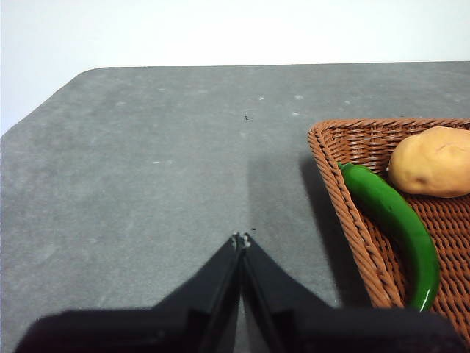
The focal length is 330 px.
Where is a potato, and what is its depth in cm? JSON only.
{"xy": [429, 162], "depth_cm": 29.0}
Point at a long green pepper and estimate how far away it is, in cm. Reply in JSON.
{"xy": [380, 201], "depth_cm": 27.4}
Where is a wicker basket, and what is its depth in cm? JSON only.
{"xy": [364, 141], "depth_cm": 35.2}
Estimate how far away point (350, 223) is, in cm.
22.5
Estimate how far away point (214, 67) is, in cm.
70.6
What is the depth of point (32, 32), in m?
0.66
